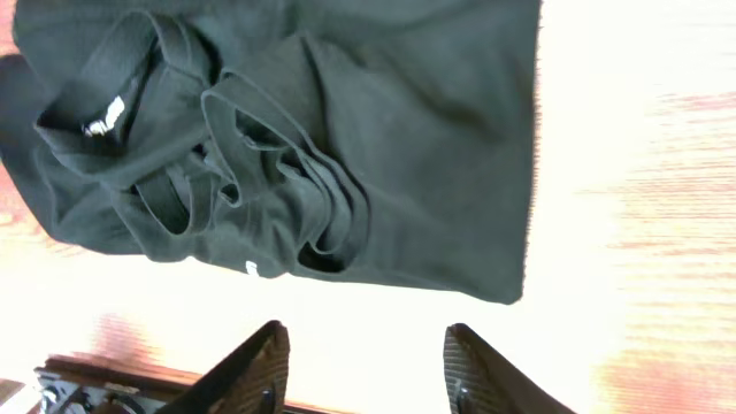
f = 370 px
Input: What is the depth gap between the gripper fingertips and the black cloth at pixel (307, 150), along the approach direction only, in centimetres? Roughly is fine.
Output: About 13 cm
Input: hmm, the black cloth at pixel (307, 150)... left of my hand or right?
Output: Left
